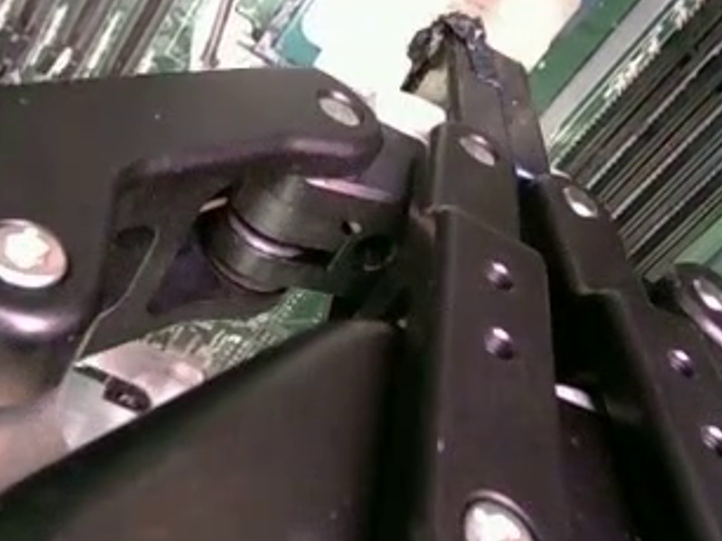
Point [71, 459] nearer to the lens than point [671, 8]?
yes

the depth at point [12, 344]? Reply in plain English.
Point [12, 344] appears at a camera distance of 68 millimeters.

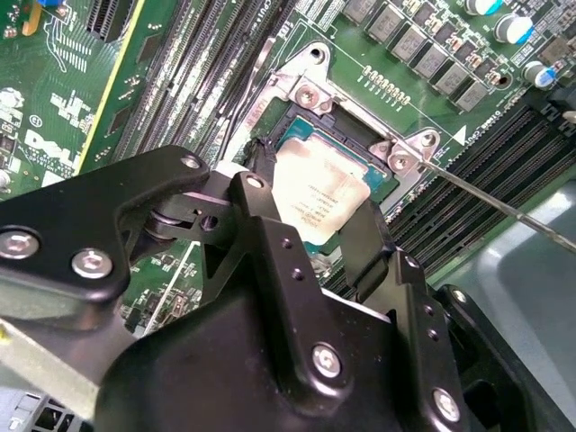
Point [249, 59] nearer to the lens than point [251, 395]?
no

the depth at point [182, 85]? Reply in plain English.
Point [182, 85] appears at a camera distance of 136 millimeters.

